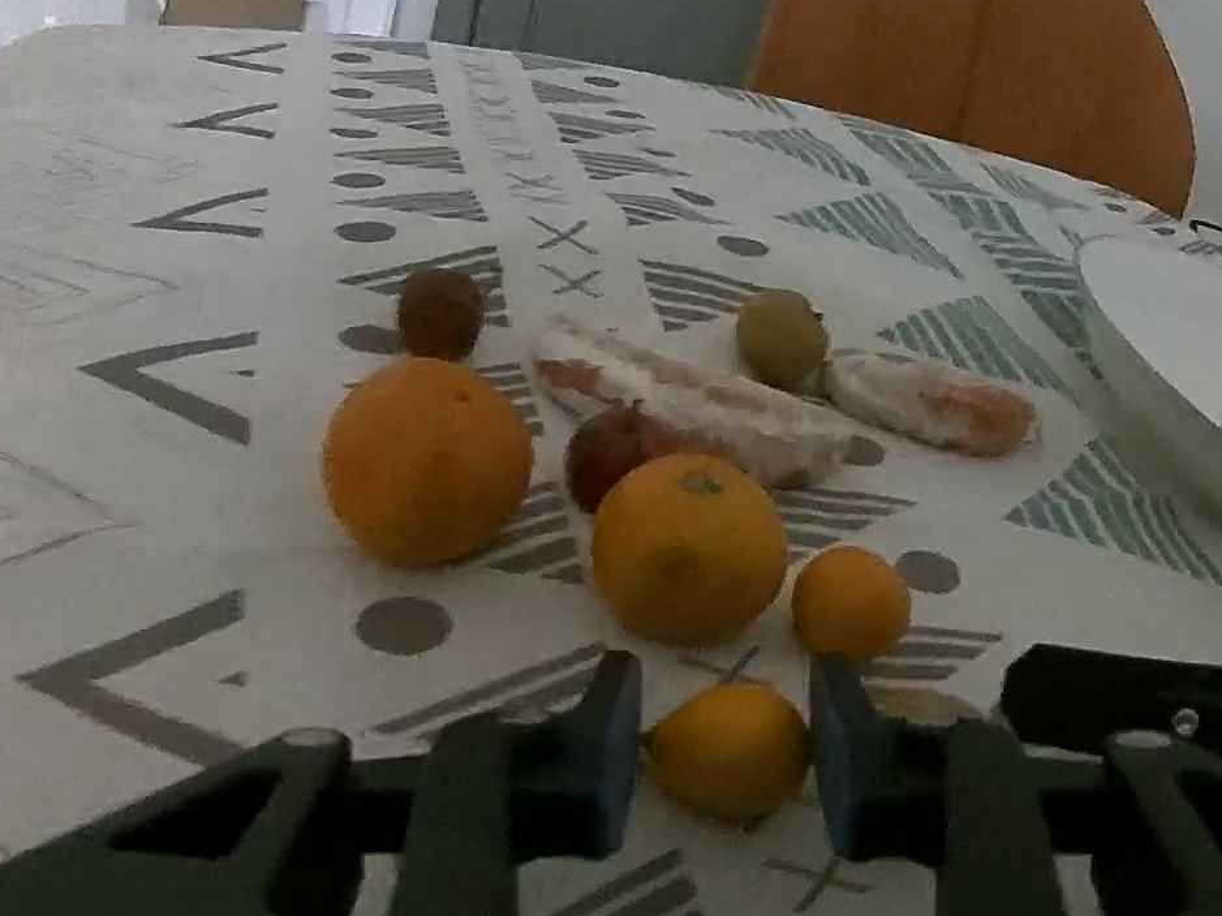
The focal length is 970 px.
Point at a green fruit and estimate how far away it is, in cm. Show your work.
Pixel: (781, 335)
Opposite edges: (735, 338), (828, 346)
Size in pixels = sqrt((828 - 735)^2 + (346 - 338)^2) = 93 px
Actual size ≈ 2.7 cm
Distance = focal length * actual size / size in pixels = 970 * 2.7 / 93 = 28.2 cm
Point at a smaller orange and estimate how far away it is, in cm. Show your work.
Pixel: (852, 603)
Opposite edges: (790, 592), (910, 614)
Size in pixels = sqrt((910 - 790)^2 + (614 - 592)^2) = 122 px
Actual size ≈ 2.5 cm
Distance = focal length * actual size / size in pixels = 970 * 2.5 / 122 = 19.9 cm
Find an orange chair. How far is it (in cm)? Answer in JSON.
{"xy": [972, 22], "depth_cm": 78.8}
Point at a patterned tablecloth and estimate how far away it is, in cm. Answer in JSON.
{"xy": [24, 385], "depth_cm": 17.8}
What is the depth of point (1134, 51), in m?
0.81
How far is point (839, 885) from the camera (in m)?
0.16
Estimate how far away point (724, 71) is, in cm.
168.3
